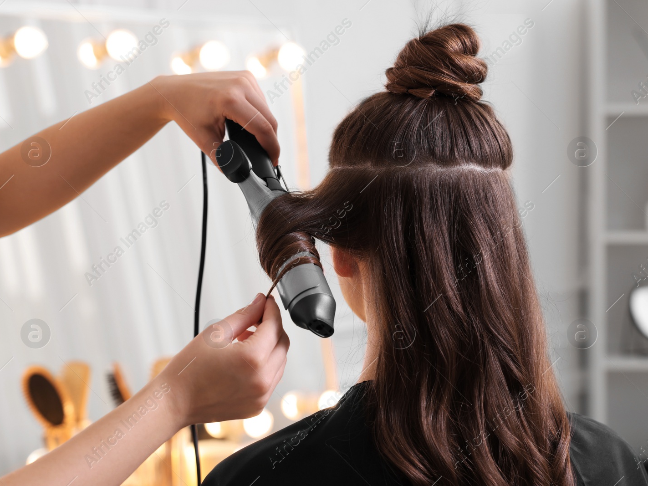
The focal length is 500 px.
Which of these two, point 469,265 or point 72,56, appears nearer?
point 469,265

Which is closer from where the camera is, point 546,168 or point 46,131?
point 46,131

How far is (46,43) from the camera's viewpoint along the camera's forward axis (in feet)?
3.69

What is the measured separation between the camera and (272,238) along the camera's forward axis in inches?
23.6

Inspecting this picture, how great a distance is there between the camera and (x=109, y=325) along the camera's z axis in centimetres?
119

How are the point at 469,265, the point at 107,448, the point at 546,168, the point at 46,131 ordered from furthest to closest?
the point at 546,168
the point at 46,131
the point at 469,265
the point at 107,448

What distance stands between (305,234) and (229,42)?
3.07 feet

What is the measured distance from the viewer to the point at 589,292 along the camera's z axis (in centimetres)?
181

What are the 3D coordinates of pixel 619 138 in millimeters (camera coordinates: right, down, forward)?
(1069, -380, 1848)

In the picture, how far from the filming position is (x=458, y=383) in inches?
23.9

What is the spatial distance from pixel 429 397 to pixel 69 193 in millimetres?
608

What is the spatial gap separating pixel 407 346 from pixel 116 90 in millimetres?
996

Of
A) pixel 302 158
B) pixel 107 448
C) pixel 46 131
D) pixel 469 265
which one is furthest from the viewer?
pixel 302 158

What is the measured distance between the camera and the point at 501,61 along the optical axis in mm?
1795

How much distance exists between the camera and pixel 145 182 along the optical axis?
124cm

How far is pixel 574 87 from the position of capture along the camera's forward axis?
72.6 inches

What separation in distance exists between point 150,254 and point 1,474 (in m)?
0.59

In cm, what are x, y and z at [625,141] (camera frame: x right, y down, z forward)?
(109, -37, 185)

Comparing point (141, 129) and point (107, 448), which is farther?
point (141, 129)

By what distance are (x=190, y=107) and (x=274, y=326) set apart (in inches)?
13.8

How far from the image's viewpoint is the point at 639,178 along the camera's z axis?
186 centimetres

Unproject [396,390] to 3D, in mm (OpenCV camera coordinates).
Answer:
(86, 175, 598)

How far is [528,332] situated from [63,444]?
55cm
